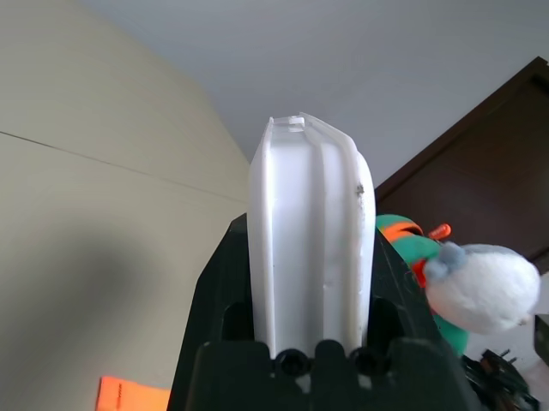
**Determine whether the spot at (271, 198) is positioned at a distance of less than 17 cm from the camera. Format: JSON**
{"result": true}

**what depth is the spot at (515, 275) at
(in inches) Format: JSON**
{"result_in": 10.9}

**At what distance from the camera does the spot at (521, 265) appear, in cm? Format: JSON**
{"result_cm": 28.0}

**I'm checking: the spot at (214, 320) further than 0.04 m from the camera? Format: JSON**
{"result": true}

